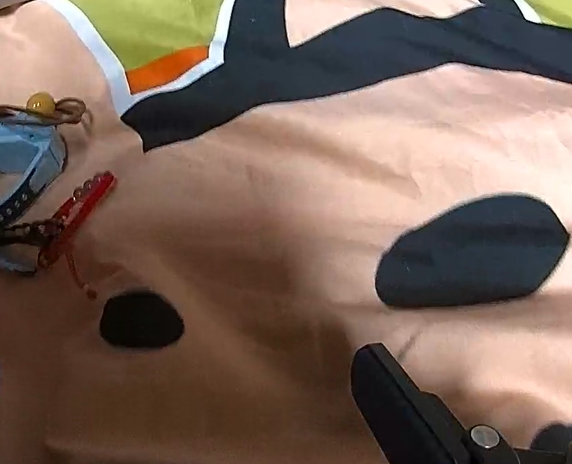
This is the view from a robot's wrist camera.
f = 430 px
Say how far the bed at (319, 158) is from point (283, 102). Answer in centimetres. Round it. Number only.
4

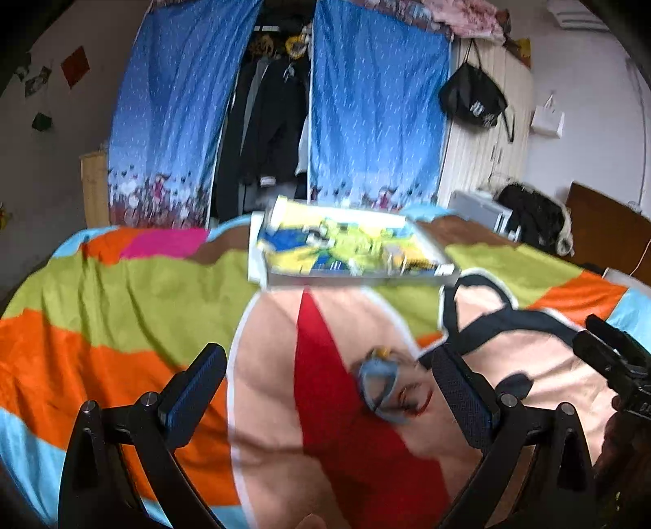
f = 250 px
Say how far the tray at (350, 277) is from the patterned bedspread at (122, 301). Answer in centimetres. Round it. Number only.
37

